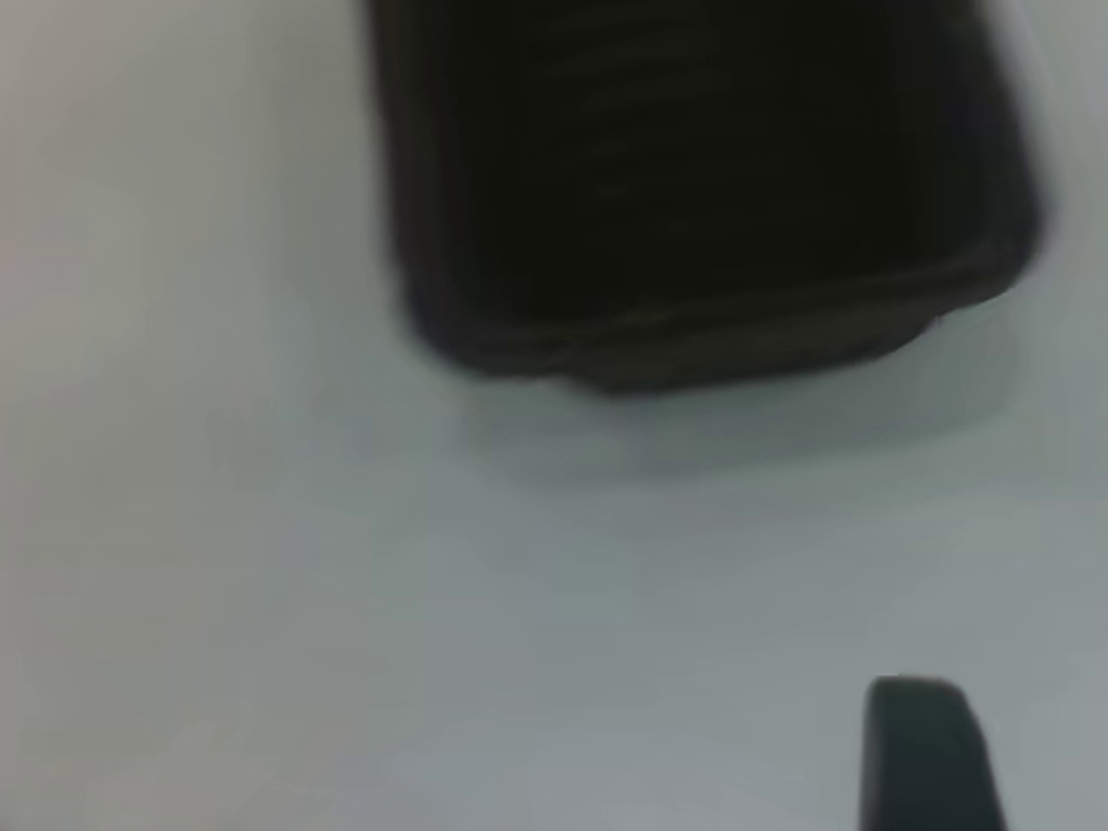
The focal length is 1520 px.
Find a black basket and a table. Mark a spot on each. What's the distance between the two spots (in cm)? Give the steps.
Black basket: pixel (684, 96), depth ≈ 58.8 cm
Table: pixel (609, 621), depth ≈ 50.5 cm
Gap in the image plane ≈ 19.4 cm
Depth gap = 58.8 - 50.5 = 8.3 cm
Distance = √(gap in the image plane² + depth gap²) = √(19.4² + 8.3²) = 21.1 cm
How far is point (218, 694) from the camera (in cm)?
50.7
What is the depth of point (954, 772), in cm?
10.9
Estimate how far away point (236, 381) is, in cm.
55.5
